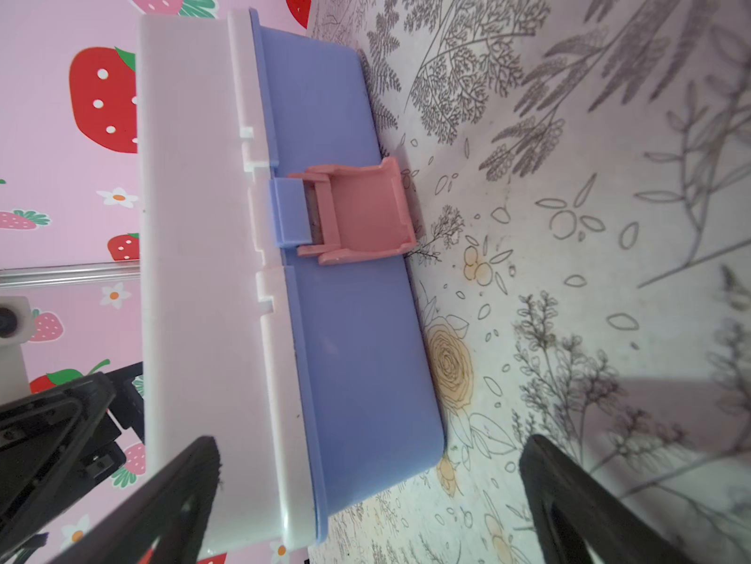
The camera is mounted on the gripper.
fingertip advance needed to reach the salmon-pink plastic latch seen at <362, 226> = 9.3 cm
